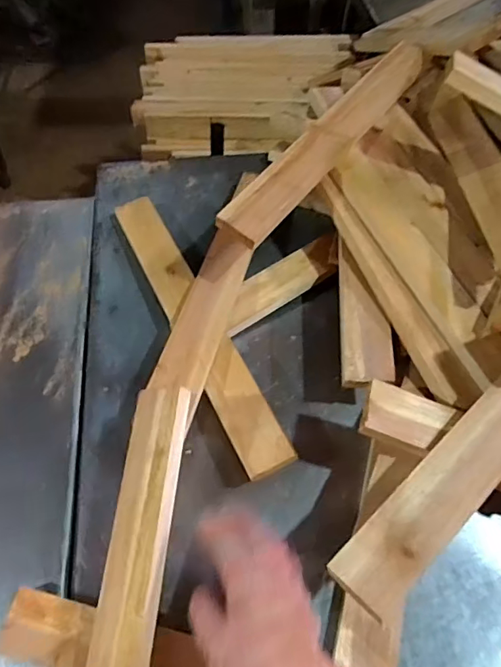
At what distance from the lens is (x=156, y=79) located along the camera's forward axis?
49.06 inches

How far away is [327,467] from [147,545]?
0.239m

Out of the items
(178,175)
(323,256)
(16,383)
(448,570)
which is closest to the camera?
(448,570)

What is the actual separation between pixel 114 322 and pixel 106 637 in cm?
40.4

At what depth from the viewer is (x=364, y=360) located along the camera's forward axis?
0.605 metres

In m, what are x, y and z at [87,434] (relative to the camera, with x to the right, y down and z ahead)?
(-0.207, 0.128, 0.631)

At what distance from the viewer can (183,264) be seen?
74.4 cm

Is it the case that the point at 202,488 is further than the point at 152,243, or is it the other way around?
the point at 152,243

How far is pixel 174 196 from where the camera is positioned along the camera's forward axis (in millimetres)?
882

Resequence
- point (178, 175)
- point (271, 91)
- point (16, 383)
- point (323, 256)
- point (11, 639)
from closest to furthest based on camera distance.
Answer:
point (11, 639) < point (16, 383) < point (323, 256) < point (178, 175) < point (271, 91)

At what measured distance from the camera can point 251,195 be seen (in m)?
0.630

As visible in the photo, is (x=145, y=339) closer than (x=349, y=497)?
No

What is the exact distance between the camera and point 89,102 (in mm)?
2515

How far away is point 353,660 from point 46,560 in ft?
1.112

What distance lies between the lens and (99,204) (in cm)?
86.8

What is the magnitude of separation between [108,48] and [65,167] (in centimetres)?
67.8

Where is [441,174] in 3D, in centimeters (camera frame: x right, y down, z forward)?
(28.5, -23.7, 74.6)

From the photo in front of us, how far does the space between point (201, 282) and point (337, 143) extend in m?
0.279

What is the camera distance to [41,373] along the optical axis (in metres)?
0.681

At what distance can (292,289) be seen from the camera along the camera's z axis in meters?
0.728

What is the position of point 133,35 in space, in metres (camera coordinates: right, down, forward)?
(-0.554, -1.414, 2.368)

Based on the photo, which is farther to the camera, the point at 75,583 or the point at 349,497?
the point at 349,497

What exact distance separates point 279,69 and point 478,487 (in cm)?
121.4
